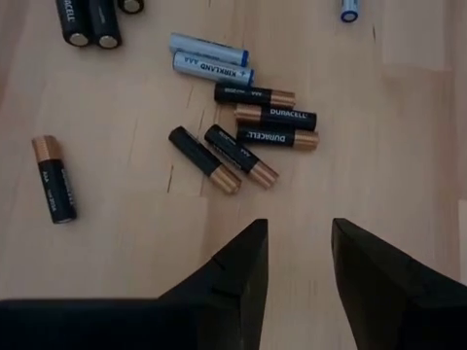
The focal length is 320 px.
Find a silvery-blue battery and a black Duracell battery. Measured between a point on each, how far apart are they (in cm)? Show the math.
Silvery-blue battery: at (215, 52), depth ≈ 16.8 cm
Black Duracell battery: at (75, 20), depth ≈ 15.9 cm
Gap in the image plane ≈ 7.1 cm
Depth gap = 16.8 − 15.9 = 0.9 cm
Total distance = √(gap in the image plane² + depth gap²) = √(7.1² + 0.9²) = 7.2 cm
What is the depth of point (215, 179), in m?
0.16
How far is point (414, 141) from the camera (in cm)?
18.1
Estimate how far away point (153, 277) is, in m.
0.15
